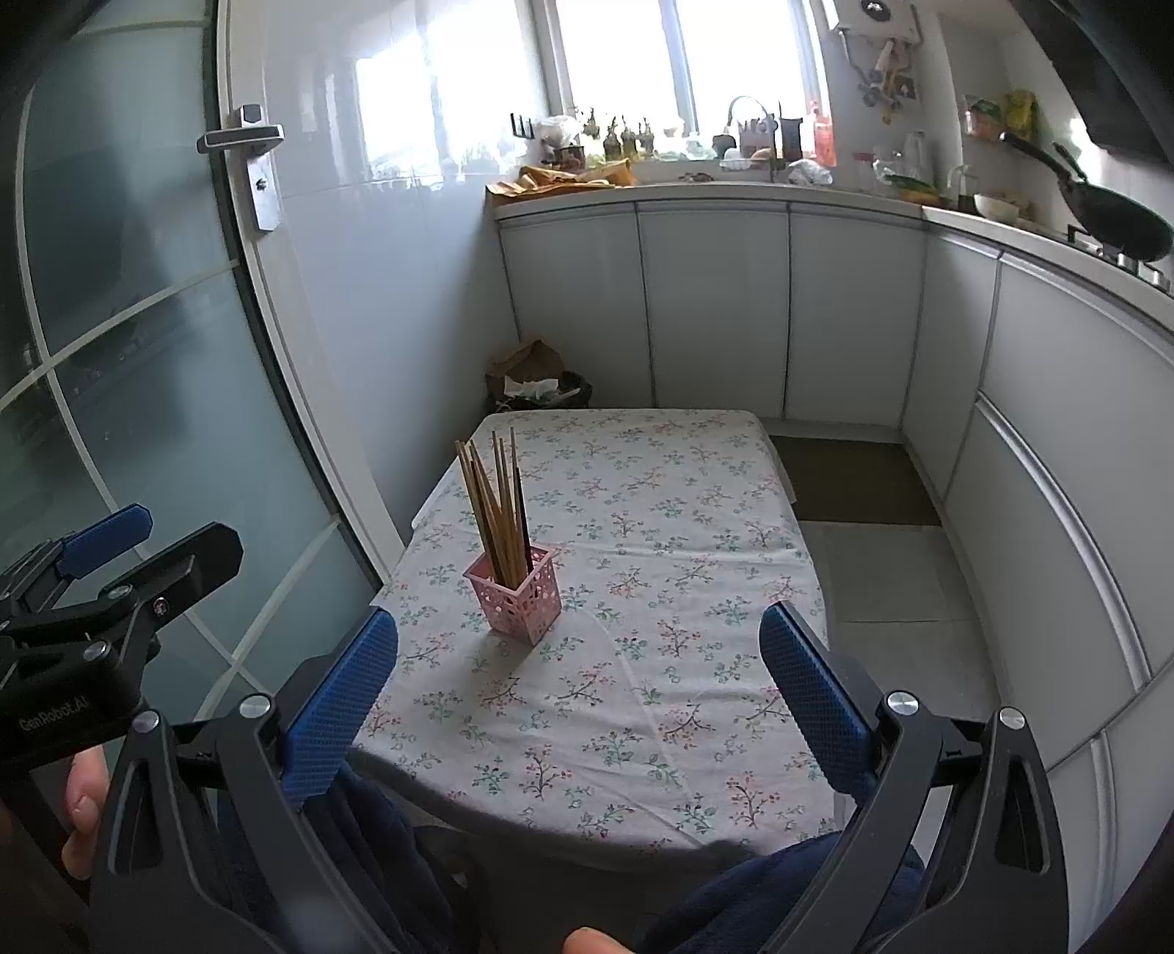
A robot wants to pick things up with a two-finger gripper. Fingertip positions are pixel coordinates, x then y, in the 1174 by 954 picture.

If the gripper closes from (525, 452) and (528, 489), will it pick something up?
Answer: No

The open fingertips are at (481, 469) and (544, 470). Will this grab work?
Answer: No

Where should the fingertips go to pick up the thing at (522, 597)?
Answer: [[463, 495], [524, 469]]

